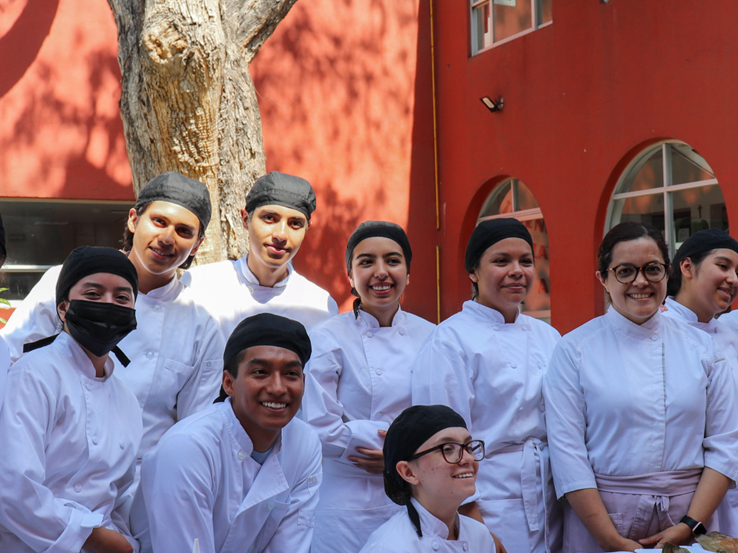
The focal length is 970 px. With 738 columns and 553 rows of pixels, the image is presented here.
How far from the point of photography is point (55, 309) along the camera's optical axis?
3.21 m

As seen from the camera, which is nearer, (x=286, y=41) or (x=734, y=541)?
(x=734, y=541)

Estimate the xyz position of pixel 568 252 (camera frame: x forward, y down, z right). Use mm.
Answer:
(9918, -241, 2048)

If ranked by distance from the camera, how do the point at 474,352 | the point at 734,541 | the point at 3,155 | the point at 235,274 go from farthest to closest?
the point at 3,155
the point at 235,274
the point at 474,352
the point at 734,541

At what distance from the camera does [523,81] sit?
10515 mm

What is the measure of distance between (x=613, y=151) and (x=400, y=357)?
6.44 meters

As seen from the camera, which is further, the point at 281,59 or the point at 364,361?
the point at 281,59

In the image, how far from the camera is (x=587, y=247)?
31.6 ft

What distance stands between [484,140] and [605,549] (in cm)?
851

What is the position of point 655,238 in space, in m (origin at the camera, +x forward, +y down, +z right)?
(2.99, -0.12, 0.89)

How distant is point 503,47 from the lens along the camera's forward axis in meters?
10.8

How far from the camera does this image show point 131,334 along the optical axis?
3.30 m

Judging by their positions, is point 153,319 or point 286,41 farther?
point 286,41

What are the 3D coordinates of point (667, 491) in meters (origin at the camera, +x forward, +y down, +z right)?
(2.93, 0.66, 0.92)

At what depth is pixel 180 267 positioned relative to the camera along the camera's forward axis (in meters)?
3.46

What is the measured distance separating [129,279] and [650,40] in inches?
289

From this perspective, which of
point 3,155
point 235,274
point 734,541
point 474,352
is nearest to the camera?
point 734,541

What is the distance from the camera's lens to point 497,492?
311 centimetres

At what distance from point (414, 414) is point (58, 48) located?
331 inches

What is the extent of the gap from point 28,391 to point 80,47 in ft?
26.9

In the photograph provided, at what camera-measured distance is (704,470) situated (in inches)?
117

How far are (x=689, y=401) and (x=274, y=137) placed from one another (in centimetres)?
832

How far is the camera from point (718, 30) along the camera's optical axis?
8.24 meters
